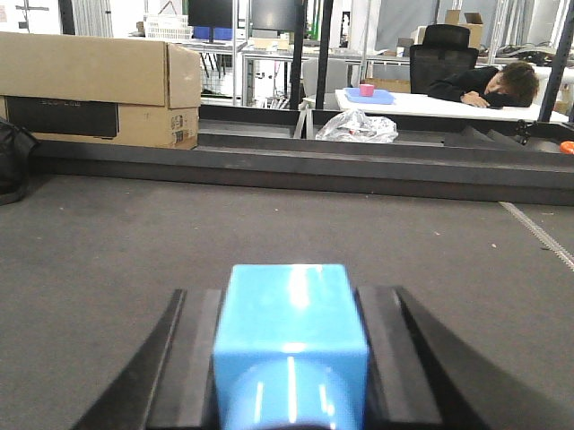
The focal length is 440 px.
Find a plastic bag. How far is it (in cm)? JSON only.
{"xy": [359, 128], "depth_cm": 156.0}
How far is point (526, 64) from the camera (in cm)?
208.2
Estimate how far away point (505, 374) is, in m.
0.08
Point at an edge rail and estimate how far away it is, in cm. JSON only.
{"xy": [359, 171], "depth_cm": 91.4}
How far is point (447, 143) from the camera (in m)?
1.67
